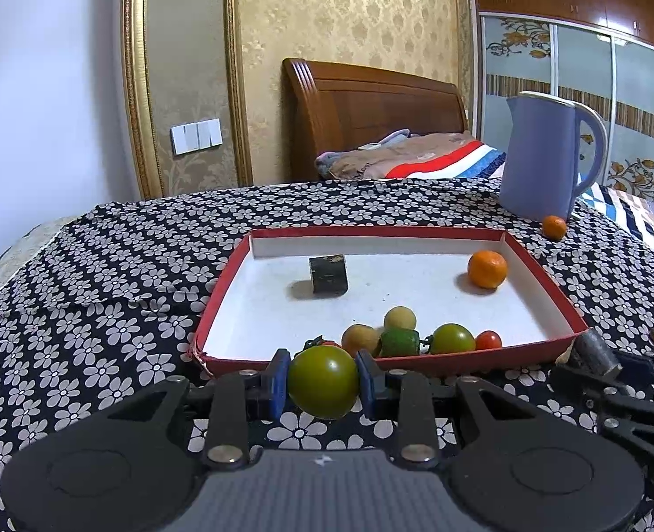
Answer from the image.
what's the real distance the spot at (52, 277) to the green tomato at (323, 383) Taking depth into account, the spot at (52, 277) and the green tomato at (323, 383) are 0.485 m apart.
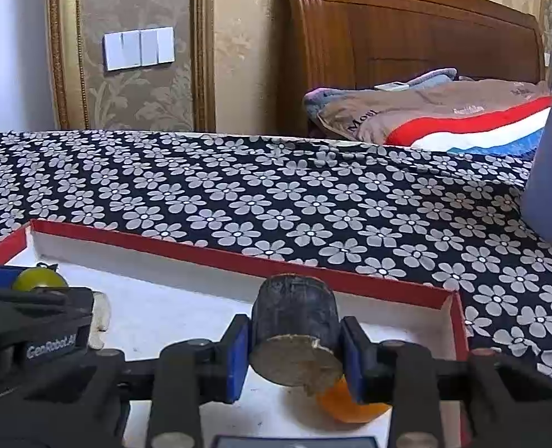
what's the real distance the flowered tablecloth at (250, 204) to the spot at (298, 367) Taking depth into account, the flowered tablecloth at (250, 204) and the spot at (298, 367) are 0.286 m apart.
